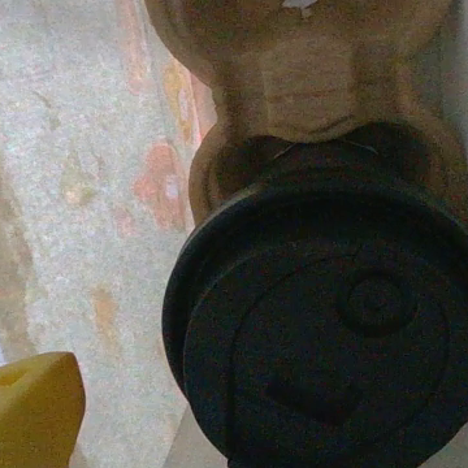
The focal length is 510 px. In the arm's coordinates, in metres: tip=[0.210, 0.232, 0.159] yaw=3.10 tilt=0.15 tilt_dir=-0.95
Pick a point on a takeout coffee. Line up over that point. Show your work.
Takeout coffee: at (337, 341)
Where the gripper would land: (303, 307)
Error right in the picture ≈ 0.007 m
Error up in the picture ≈ -0.009 m
Picture right, in the arm's axes = (cos(yaw), sin(yaw)) = (cos(3.10), sin(3.10)) = (-0.999, 0.042)
Picture up, in the arm's axes = (-sin(yaw), cos(yaw)) = (-0.042, -0.999)
Move = error right × picture right + error up × picture up = 0.007 × (-0.999, 0.042) + (-0.009) × (-0.042, -0.999) = (-0.007, 0.009) m
Goal = tip + move = (0.210, 0.232) + (-0.007, 0.009) = (0.203, 0.241) m
Distance to move = √((-0.007)² + 0.009²) = 0.011 m
Lined up to begin with (within 0.02 m)? 0.011 < 0.02, so yes
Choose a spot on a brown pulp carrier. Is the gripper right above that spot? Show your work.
Brown pulp carrier: at (298, 29)
Where the gripper would land: (303, 307)
Error right in the picture ≈ -0.008 m
Error up in the picture ≈ 0.058 m
Picture right, in the arm's axes = (cos(yaw), sin(yaw)) = (cos(3.10), sin(3.10)) = (-0.999, 0.042)
Picture up, in the arm's axes = (-sin(yaw), cos(yaw)) = (-0.042, -0.999)
Move = error right × picture right + error up × picture up = -0.008 × (-0.999, 0.042) + 0.058 × (-0.042, -0.999) = (0.006, -0.058) m
Goal = tip + move = (0.210, 0.232) + (0.006, -0.058) = (0.216, 0.174) m
Distance to move = √(0.006² + (-0.058)²) = 0.058 m
Lined up (within 0.02 m)? 0.058 ≥ 0.02, so no
